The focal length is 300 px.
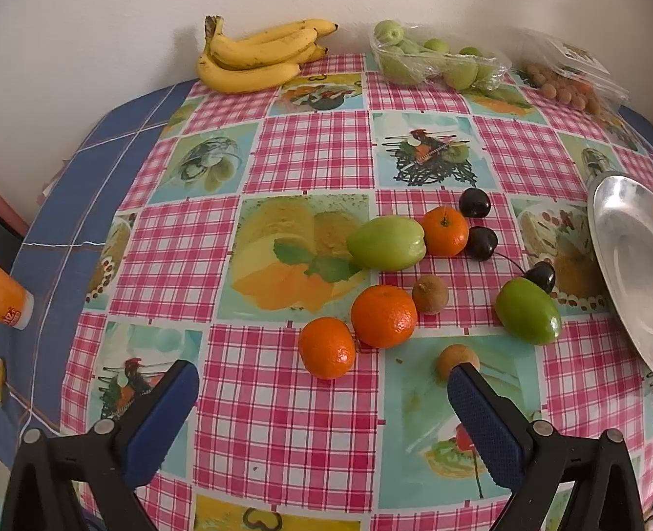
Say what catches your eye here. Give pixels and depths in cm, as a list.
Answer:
- oranges [383,315]: 16.5 cm

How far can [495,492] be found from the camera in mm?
126

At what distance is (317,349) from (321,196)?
13.8cm

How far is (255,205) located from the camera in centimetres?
25.5

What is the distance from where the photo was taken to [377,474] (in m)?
0.146

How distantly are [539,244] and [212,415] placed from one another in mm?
285

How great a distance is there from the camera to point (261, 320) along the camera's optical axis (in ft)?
0.672

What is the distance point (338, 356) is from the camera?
0.525ft

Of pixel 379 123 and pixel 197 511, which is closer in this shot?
pixel 197 511

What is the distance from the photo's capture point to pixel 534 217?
0.715ft

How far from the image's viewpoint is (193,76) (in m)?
0.442

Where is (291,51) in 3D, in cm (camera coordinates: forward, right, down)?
(32.8, -4.6, -29.0)

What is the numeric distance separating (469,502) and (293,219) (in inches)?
9.69

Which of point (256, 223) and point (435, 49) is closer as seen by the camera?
point (256, 223)

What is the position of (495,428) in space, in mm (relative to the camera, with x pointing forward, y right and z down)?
(68, 49, 47)

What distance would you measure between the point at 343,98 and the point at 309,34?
0.404 ft

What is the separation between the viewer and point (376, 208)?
0.240m

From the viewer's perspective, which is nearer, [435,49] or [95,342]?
[95,342]
